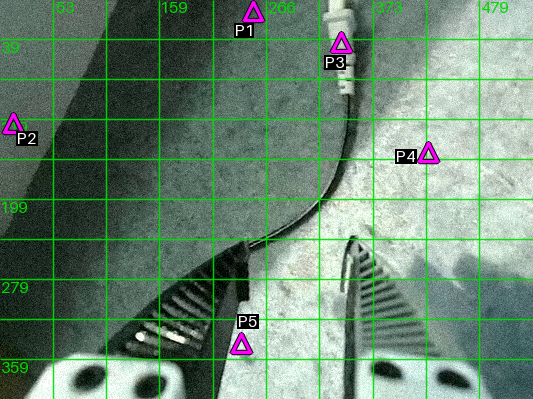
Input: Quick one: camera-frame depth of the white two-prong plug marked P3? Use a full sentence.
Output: The camera is separated from the white two-prong plug marked P3 by 18.7 cm.
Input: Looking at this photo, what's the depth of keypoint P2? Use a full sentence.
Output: Looking through the camera, keypoint P2 is about 27.6 cm away.
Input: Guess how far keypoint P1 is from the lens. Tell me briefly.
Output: Keypoint P1 is at a depth of 22.5 cm.
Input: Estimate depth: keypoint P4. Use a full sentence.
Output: The distance between the lens and keypoint P4 is 18.1 cm.
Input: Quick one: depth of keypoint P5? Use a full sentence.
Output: Keypoint P5 has a depth from the camera of 21.9 cm.
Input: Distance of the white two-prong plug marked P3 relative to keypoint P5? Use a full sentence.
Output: Between keypoint P5 and the white two-prong plug marked P3, the distance is 17.3 cm.
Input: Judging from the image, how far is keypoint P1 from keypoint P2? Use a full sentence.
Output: Measured point to point, keypoint P1 and keypoint P2 are 19.3 cm apart.
